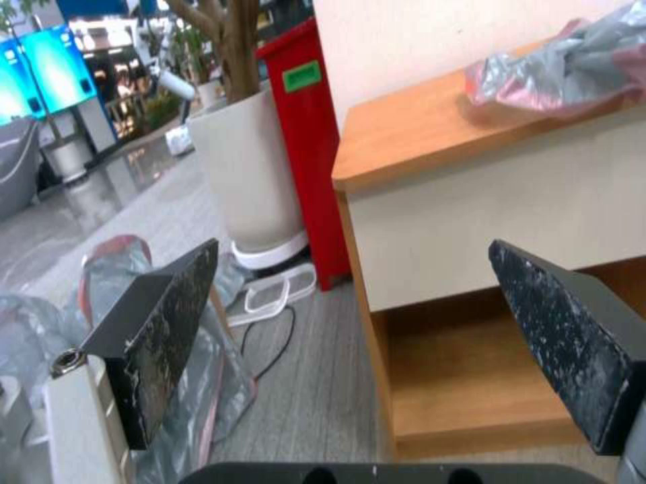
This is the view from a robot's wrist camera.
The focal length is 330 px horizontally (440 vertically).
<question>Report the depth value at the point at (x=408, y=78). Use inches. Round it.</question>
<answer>Roughly 27 in.</answer>
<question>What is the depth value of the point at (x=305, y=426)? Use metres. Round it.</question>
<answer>About 0.72 m from the camera.</answer>
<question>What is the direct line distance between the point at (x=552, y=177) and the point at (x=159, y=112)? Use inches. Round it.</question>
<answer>Estimated: 257 in.</answer>
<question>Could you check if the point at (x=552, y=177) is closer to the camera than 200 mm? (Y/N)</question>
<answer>N.</answer>
